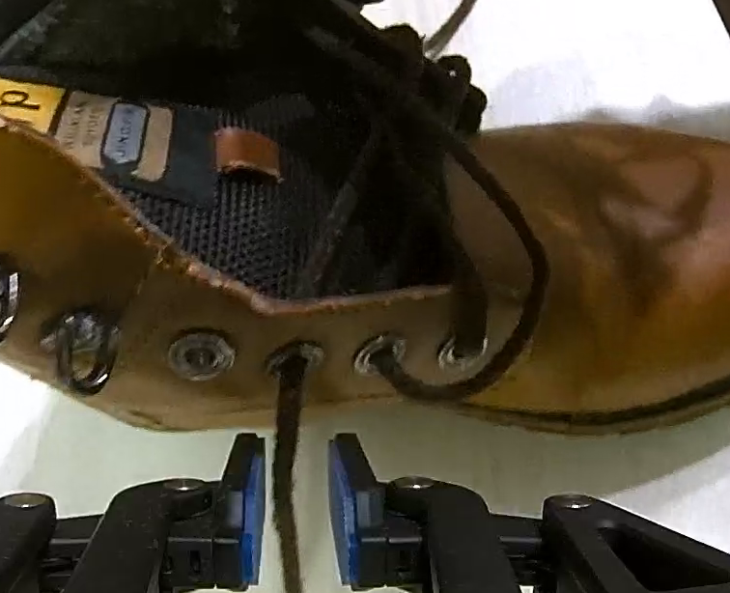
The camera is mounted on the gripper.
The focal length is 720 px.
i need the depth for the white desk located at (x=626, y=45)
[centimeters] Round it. That's 27 cm.
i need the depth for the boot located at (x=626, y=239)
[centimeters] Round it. That's 18 cm.
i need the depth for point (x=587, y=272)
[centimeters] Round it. That's 18 cm.
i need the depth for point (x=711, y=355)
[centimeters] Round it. That's 18 cm.
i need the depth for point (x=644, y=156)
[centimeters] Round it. That's 20 cm.
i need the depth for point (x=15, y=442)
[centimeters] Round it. That's 25 cm.
